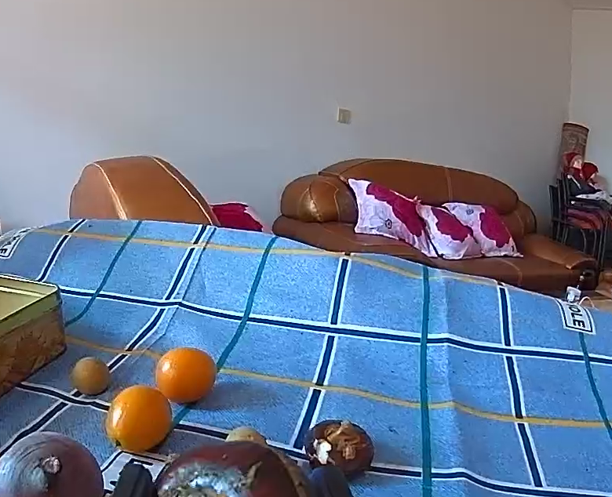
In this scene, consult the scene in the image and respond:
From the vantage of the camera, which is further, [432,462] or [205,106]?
[205,106]

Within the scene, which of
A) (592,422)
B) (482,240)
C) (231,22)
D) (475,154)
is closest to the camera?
(592,422)

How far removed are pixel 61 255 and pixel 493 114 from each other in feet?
12.315

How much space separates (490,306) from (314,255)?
171 mm

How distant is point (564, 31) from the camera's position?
12.582 ft

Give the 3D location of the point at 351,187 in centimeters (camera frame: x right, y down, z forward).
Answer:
(26.2, -34.8, 271.5)

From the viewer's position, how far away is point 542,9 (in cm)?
365.5

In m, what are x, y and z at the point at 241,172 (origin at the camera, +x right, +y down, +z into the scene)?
(-0.366, -0.454, 2.792)

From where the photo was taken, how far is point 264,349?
1.256ft

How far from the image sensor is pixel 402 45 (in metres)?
3.105

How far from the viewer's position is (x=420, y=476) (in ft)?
0.812

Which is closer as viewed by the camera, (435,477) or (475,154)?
(435,477)

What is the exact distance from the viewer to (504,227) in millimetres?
3014

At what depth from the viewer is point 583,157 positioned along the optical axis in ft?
12.834

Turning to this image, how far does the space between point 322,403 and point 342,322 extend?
10.3 cm

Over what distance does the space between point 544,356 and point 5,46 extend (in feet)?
8.715

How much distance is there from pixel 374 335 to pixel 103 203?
130.3 centimetres

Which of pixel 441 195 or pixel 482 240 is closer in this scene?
pixel 482 240

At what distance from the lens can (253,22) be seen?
2617 mm

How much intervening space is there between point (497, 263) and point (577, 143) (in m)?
2.247

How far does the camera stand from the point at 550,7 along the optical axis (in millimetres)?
3695

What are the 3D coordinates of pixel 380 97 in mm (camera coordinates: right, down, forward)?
(512, -1020, 3102)

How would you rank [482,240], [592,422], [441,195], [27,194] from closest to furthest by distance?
[592,422], [27,194], [482,240], [441,195]
